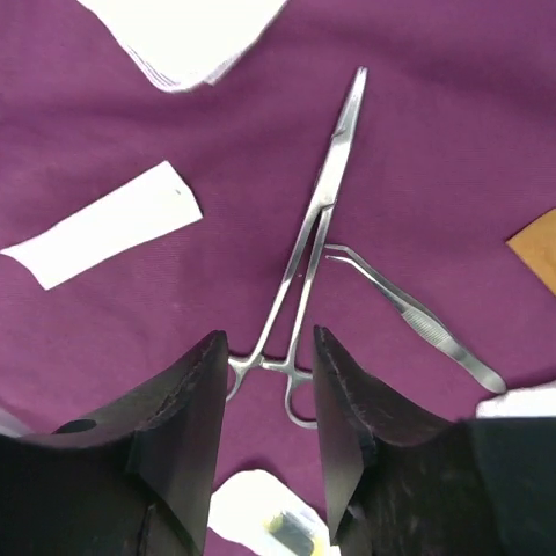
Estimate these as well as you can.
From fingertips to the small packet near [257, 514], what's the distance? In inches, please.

Approximately 4.8 in

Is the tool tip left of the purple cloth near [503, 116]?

Yep

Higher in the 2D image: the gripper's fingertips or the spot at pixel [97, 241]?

The spot at pixel [97, 241]

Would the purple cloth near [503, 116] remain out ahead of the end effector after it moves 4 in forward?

Nope

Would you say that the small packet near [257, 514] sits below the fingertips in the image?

Yep

